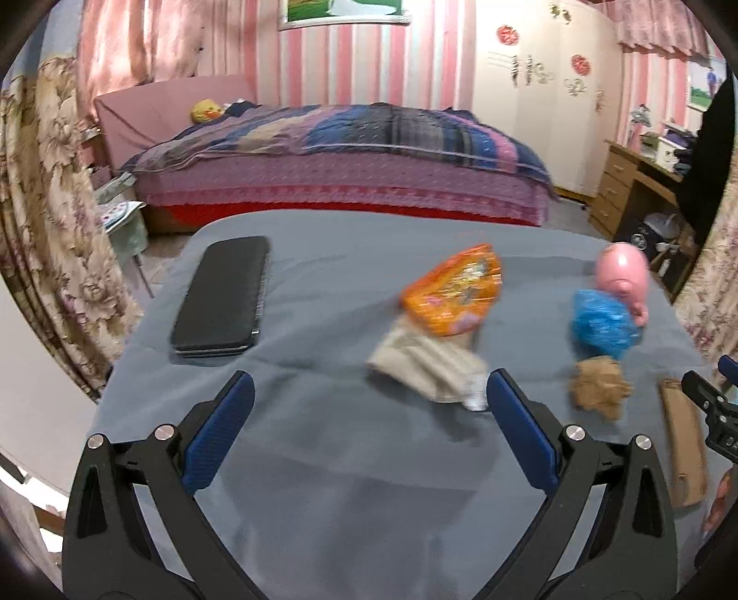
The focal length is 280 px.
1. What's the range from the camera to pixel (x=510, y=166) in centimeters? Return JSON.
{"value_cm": 93.0}
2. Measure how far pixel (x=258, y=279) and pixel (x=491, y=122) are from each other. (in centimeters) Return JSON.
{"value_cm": 246.4}
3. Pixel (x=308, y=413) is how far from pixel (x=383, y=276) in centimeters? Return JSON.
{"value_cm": 14.7}
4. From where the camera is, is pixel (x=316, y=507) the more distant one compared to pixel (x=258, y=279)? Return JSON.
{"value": false}
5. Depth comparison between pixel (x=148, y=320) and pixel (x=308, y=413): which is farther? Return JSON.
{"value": "pixel (x=148, y=320)"}
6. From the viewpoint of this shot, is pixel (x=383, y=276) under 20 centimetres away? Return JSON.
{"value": false}
